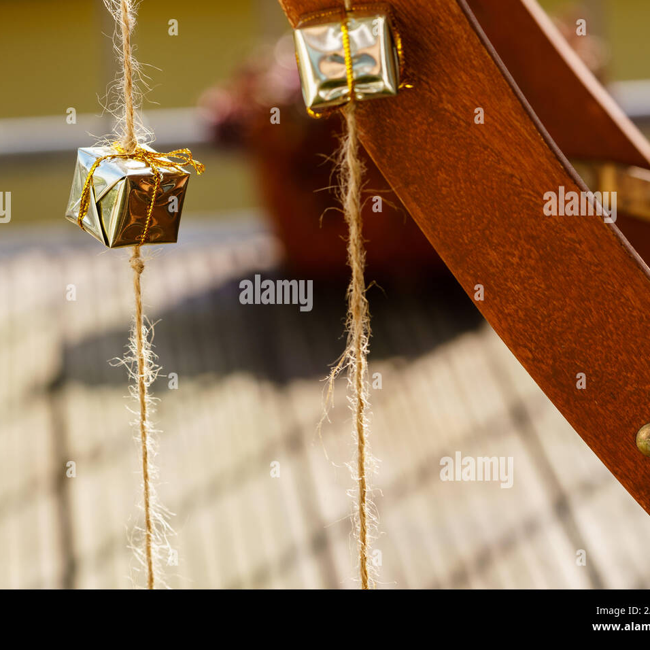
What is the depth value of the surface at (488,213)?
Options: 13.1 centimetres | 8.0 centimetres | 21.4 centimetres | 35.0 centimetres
35.0 centimetres
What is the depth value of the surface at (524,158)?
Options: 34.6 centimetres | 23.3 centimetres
34.6 centimetres
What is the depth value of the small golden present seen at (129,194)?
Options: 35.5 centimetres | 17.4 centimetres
35.5 centimetres
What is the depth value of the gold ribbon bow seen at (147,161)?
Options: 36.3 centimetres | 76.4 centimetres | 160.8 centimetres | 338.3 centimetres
36.3 centimetres
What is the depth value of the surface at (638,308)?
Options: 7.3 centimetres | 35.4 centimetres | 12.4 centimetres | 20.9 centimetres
35.4 centimetres
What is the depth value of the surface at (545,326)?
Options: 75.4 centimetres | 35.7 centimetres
35.7 centimetres
